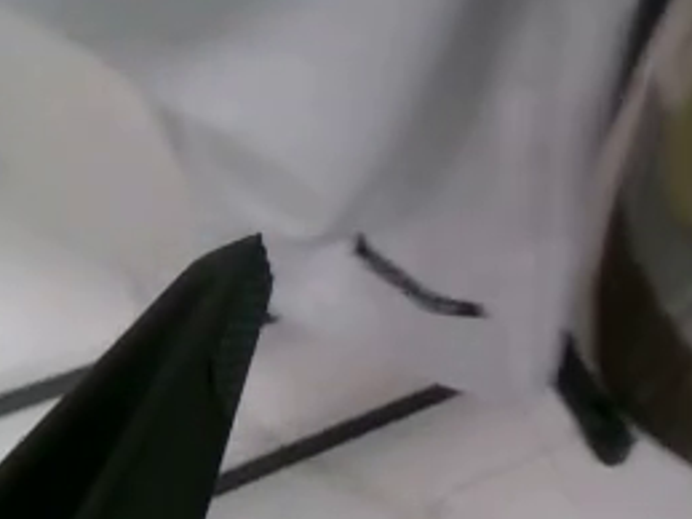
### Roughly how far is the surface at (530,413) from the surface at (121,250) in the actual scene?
about 16.9 inches

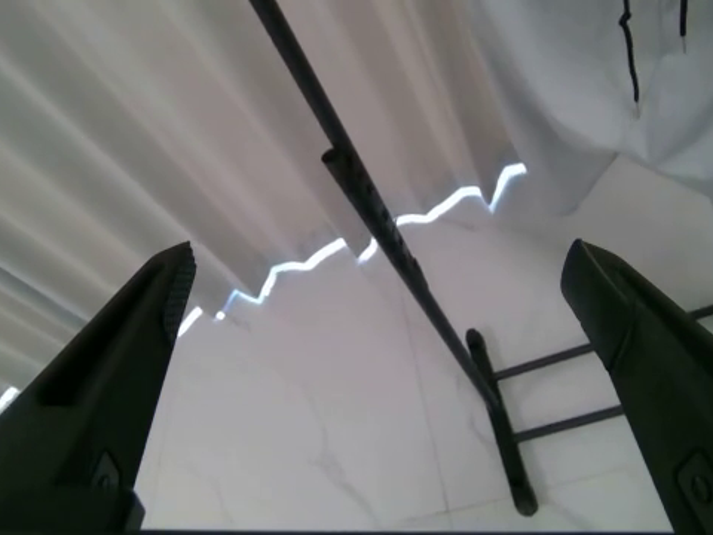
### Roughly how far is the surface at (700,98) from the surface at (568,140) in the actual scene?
about 5.7 inches

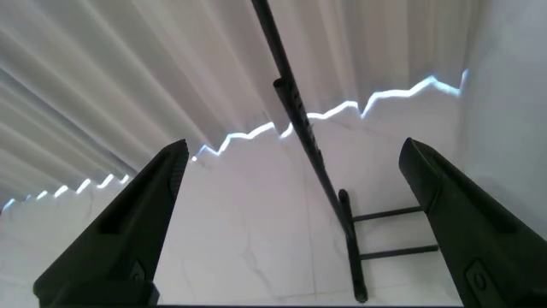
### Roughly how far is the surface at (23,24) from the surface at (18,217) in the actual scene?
about 57.0 inches

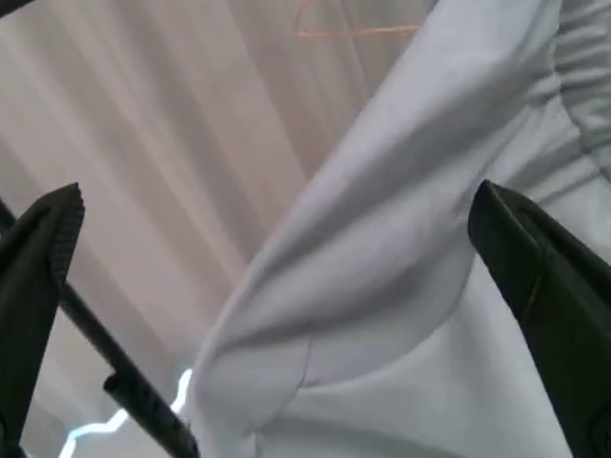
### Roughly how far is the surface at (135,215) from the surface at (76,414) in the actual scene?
about 26.0 inches

